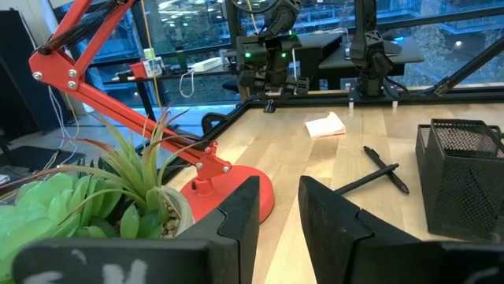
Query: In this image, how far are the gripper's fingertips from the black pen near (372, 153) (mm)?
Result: 404 millimeters.
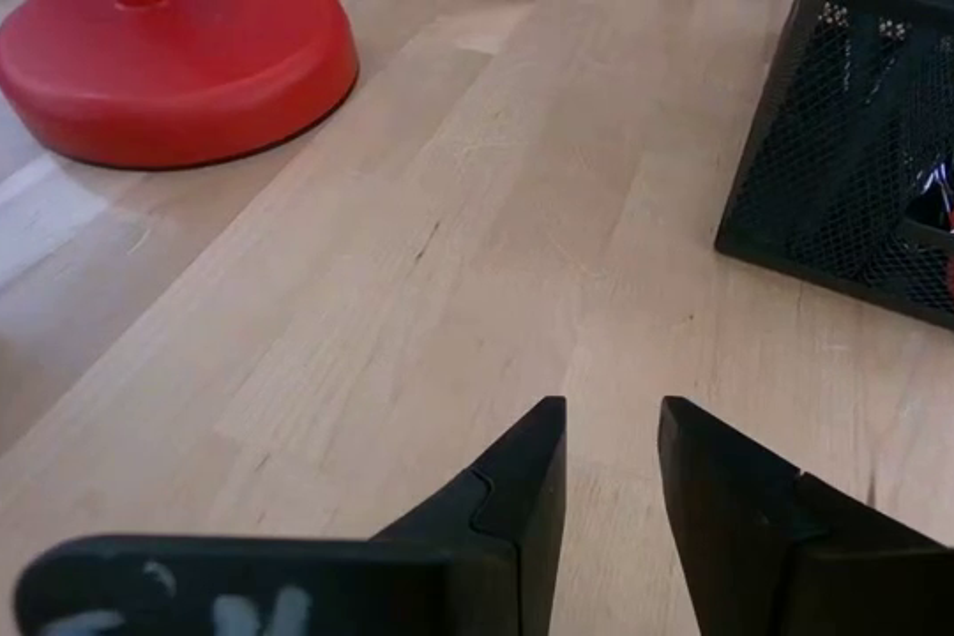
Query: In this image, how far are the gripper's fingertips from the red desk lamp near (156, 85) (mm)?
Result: 230 millimeters.
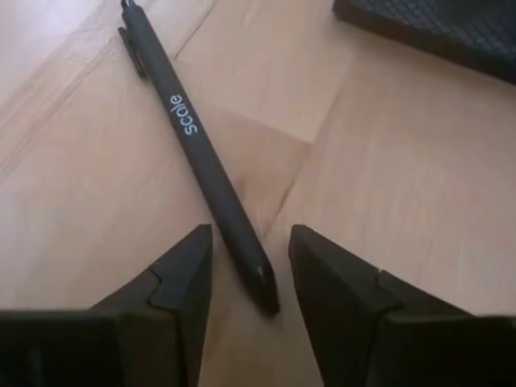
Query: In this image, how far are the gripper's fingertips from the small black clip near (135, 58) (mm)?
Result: 82 millimeters.
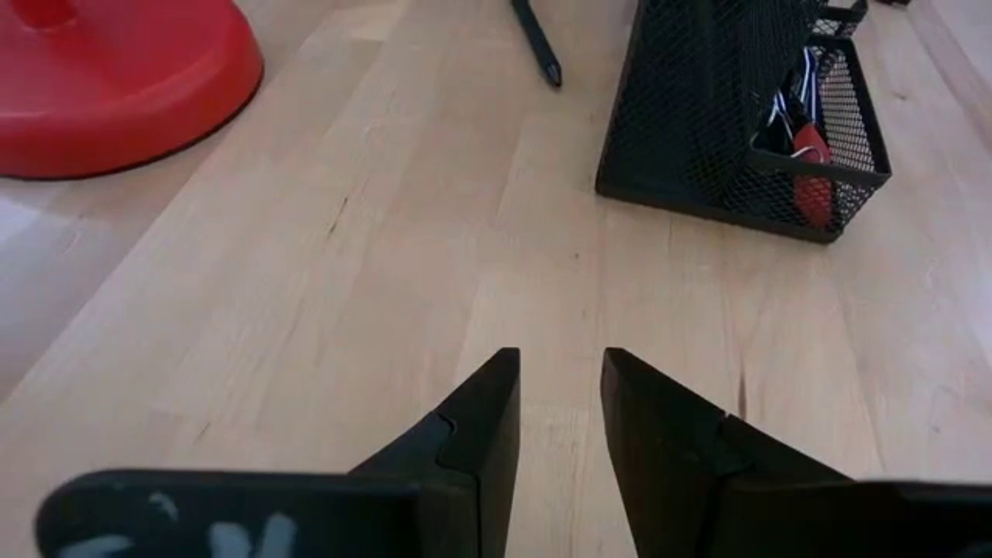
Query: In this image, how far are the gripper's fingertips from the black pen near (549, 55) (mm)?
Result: 235 millimeters.
